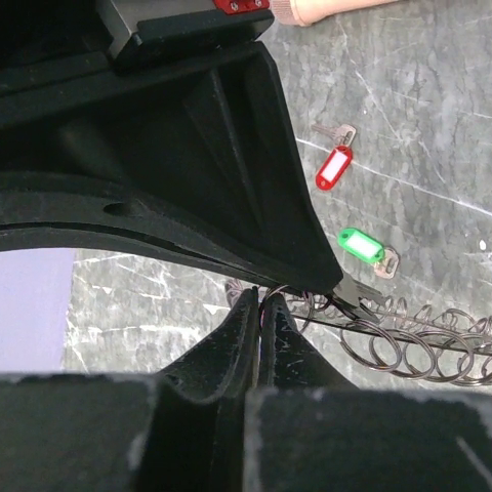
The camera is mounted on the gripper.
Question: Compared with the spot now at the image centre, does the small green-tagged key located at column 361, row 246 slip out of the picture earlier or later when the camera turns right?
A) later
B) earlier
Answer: A

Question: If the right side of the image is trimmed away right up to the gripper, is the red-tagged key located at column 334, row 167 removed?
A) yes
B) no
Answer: A

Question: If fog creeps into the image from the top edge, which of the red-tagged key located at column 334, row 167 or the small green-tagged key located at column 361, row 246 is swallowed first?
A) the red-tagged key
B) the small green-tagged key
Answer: A

